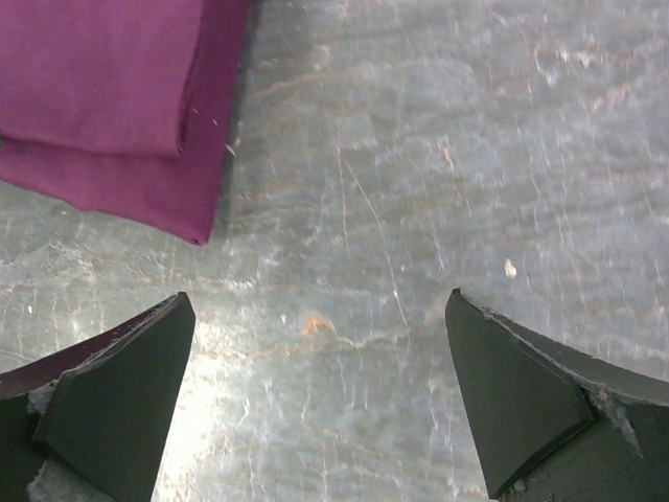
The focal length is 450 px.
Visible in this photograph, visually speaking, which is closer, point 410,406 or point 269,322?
point 410,406

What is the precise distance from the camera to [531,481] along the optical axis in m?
0.091

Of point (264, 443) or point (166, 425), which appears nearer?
point (166, 425)

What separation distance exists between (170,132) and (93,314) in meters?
0.148

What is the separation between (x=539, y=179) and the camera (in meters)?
0.287

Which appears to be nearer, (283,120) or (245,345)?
(245,345)

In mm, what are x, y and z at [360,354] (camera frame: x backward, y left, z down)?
(-280, -16, 64)

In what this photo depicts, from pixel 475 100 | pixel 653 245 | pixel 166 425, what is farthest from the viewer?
pixel 475 100

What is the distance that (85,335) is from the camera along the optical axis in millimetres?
309

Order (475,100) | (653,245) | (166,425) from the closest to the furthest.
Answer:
(166,425)
(653,245)
(475,100)

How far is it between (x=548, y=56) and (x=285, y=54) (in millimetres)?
180

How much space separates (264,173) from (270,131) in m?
0.031

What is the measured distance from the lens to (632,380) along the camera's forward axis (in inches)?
3.19

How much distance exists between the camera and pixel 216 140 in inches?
11.34

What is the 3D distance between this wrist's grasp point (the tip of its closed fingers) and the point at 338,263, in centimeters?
14.5

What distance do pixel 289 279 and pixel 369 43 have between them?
0.178 meters

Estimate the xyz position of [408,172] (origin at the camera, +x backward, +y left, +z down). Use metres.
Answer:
(-0.300, -0.048, -0.052)

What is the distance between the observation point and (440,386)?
0.270 metres

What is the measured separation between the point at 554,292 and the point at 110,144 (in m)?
0.273

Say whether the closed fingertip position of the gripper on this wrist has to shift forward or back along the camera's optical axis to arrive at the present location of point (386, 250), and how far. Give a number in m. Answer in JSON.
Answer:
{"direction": "forward", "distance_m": 0.142}

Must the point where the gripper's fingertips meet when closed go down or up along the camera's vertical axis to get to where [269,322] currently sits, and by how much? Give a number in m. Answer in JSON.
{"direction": "down", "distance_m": 0.029}

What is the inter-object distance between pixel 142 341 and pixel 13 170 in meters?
0.215

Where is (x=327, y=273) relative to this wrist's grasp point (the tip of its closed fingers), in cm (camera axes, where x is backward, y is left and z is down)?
(-14.4, -0.1, -0.3)

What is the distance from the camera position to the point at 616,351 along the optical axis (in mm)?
261

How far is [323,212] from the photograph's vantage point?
30.2 centimetres

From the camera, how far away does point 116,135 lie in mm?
253

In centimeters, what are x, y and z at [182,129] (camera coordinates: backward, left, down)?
(-25.5, 8.7, -6.9)
